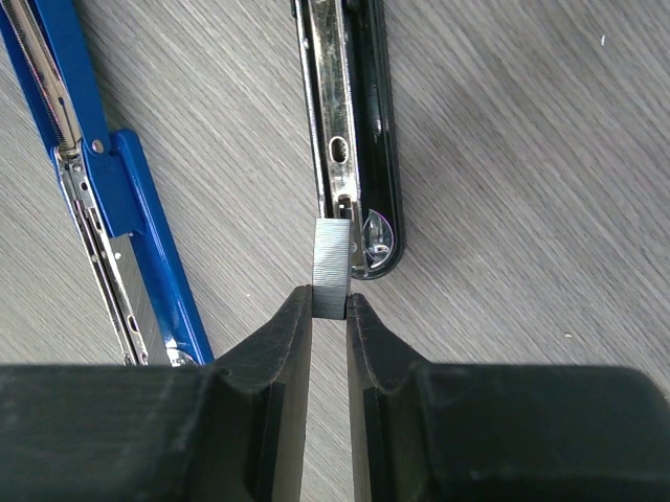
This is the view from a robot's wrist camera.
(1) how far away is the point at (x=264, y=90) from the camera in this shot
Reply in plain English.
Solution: 176 millimeters, roughly.
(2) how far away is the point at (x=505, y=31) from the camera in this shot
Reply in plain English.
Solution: 147 millimeters, roughly.
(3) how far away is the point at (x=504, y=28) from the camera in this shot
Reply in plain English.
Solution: 146 millimeters, roughly.
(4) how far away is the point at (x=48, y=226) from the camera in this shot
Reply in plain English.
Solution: 233 millimeters, roughly.
